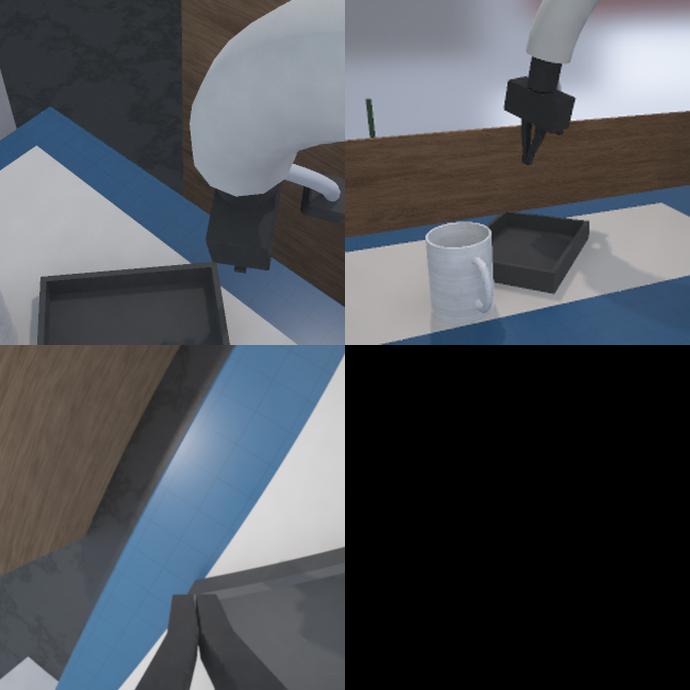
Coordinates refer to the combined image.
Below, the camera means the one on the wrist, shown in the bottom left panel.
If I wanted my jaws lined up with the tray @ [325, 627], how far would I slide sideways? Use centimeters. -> Just about 12.5 cm to the right.
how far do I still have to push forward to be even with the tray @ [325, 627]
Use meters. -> 0.081 m along the approach axis.
